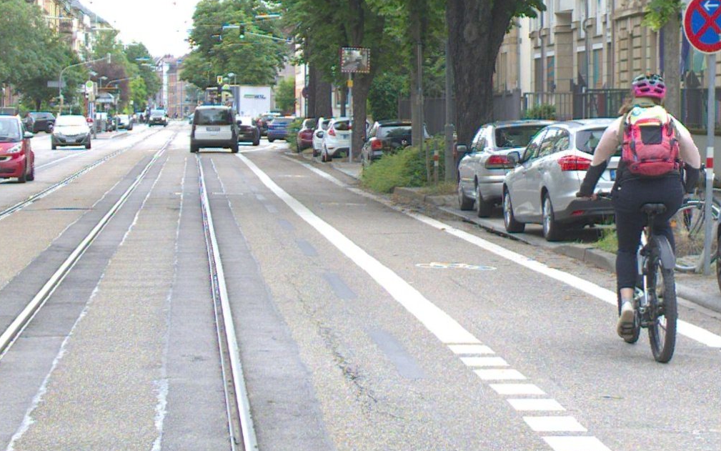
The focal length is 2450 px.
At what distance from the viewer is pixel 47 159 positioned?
54207 mm

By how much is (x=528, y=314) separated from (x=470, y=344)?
2647mm

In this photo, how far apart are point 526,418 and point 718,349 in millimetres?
4199

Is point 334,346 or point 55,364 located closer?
point 55,364

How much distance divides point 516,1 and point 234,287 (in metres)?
24.7

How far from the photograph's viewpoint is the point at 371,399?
12.9 metres

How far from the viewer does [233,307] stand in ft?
61.3

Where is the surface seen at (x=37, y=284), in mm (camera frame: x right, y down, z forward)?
(-2731, 497, 20709)

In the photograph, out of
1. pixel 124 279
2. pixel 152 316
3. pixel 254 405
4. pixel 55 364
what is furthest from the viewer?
pixel 124 279

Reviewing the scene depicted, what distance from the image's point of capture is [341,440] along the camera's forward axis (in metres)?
11.3

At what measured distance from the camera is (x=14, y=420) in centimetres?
1197

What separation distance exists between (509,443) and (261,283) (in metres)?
9.86

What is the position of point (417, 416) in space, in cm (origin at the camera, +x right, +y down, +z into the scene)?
(29, 94, 1224)

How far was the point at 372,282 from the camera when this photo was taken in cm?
2100

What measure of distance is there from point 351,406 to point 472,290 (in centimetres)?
832

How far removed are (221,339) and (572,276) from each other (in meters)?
7.40

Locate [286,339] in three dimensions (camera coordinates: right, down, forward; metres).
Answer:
(-0.49, 0.74, 16.15)

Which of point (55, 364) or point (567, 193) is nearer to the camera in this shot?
point (55, 364)

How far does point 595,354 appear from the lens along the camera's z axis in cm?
1530

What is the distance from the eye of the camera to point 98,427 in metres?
11.6

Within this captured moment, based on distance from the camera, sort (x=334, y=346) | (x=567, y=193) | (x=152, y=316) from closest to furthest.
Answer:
1. (x=334, y=346)
2. (x=152, y=316)
3. (x=567, y=193)

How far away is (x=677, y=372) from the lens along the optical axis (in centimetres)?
1437

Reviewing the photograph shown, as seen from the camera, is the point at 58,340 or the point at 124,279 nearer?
the point at 58,340
